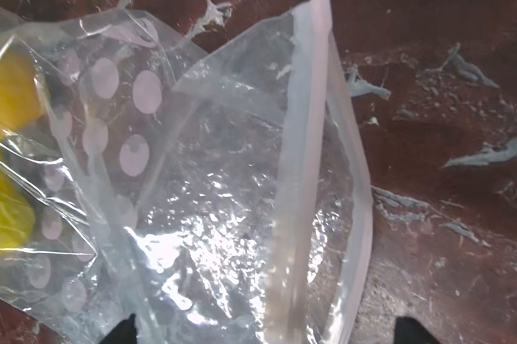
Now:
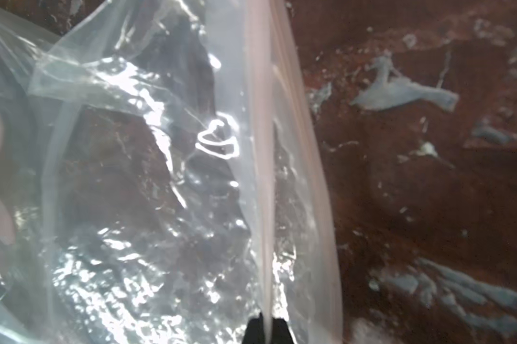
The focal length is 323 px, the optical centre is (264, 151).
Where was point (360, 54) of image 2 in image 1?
[340, 64]
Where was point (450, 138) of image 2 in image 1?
[385, 115]
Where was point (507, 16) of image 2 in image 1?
[415, 53]
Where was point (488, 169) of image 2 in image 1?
[403, 132]
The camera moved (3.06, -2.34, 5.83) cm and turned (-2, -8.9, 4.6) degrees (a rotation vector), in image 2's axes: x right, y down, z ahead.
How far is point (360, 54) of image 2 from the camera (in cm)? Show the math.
Same point in image 1: (340, 64)
Lens distortion: small, but non-square pixels can throw off triangulation
Depth by eye ≈ 9.2 cm
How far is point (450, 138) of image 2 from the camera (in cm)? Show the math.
Same point in image 1: (385, 115)
Lens distortion: small
Without the rotation = (385, 115) rotated by (2, 8.9, -4.6) degrees = (443, 88)
Disparity in y = 88 − 138 = -50 px
Pixels from centre = 88 − 151 = -63 px
Depth = (focal length × move down − pixels from centre × move ahead) ÷ disparity = (323 × (-2.34) − (-63) × 5.83) ÷ (-50) = (-755.82 − (-367.29)) ÷ (-50) = -388.53 ÷ (-50) = 7.8 cm
